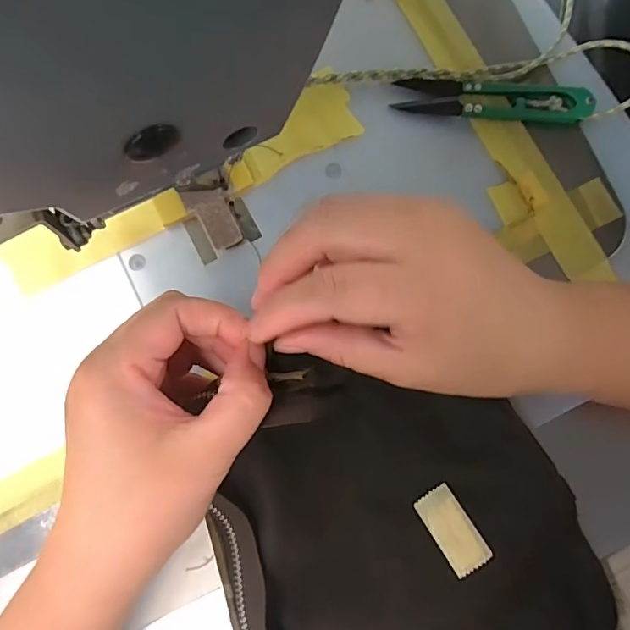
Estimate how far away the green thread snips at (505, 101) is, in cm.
26.7
